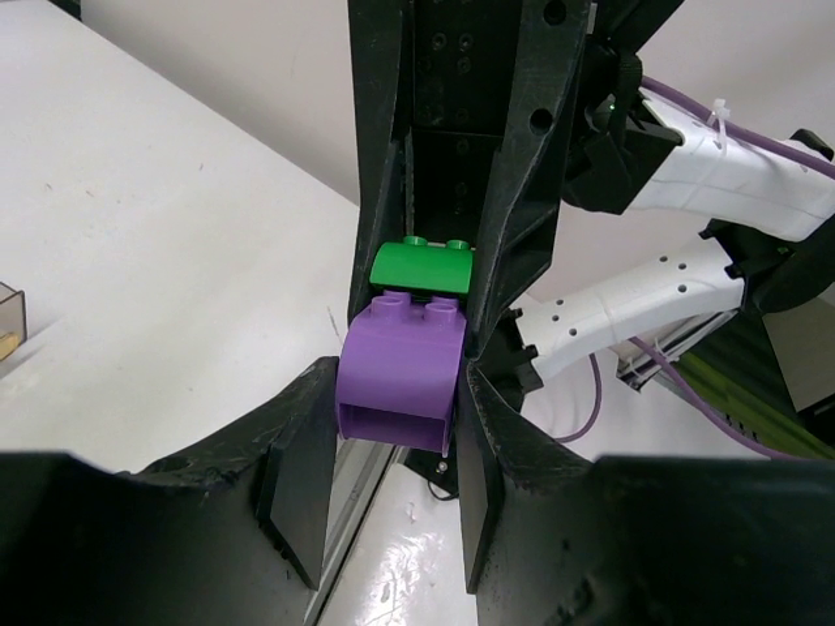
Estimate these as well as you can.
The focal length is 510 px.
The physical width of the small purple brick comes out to 0.031 m.
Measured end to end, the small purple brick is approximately 0.045 m.
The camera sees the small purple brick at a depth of 0.138 m.
